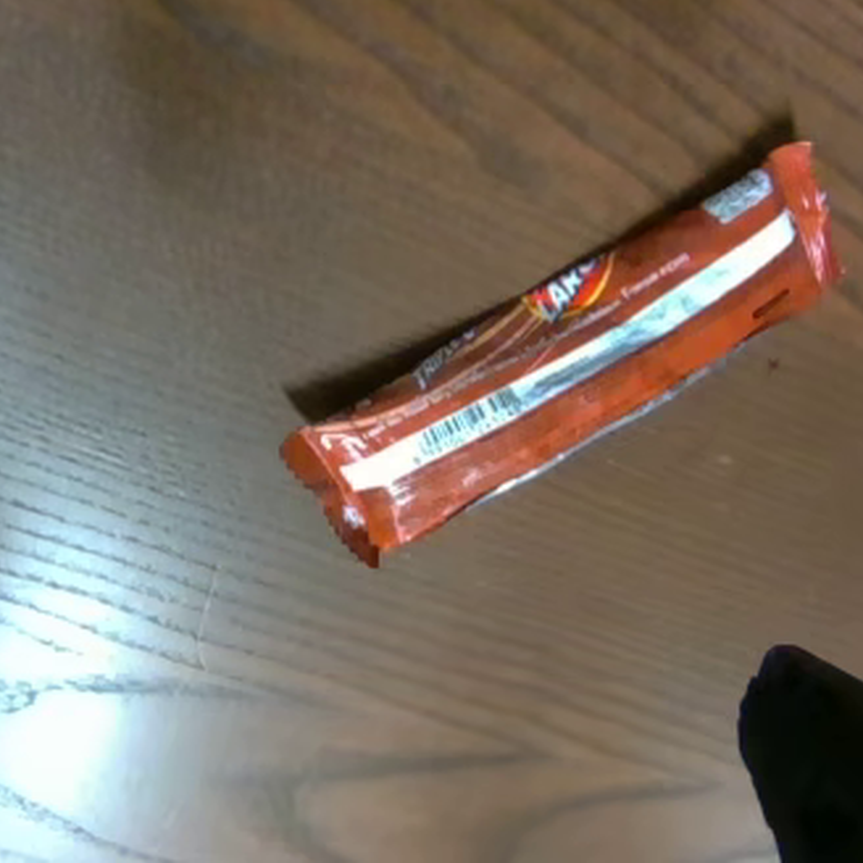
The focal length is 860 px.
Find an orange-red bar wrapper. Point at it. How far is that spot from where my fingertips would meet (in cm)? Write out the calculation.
Where the fingertips would meet: pixel (324, 694), depth ≈ 9.5 cm
Orange-red bar wrapper: pixel (593, 348), depth ≈ 24.4 cm
Ahead = object depth − fingertip depth = 24.4 − 9.5 = 14.9 cm
Right of the fingertips ≈ 7.5 cm
Down from the fingertips ≈ -4.6 cm
Total distance = √(ahead² + right² + down²) = √(14.9² + 7.5² + (-4.6)²) = 17.3 cm
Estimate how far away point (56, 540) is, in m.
0.251
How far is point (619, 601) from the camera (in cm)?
30.3
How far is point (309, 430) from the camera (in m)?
0.237
